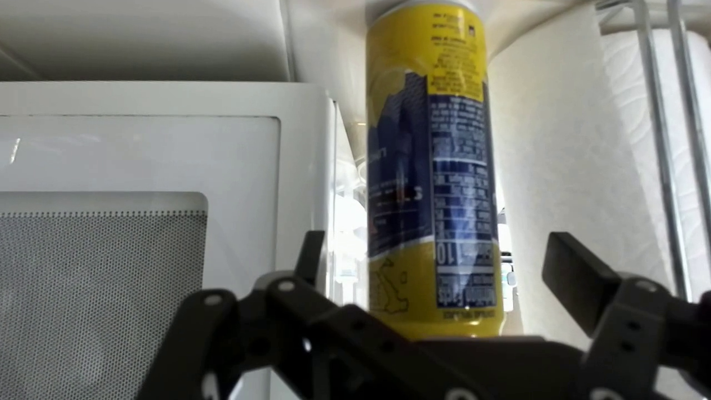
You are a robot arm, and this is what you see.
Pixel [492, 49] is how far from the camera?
207 mm.
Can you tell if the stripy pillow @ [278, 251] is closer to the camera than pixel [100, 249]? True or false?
No stripy pillow in view, so I can't say.
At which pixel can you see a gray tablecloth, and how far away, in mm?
The camera can't see the gray tablecloth from here.
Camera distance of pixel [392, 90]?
Close to 172 mm.
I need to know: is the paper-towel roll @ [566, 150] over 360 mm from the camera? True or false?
false
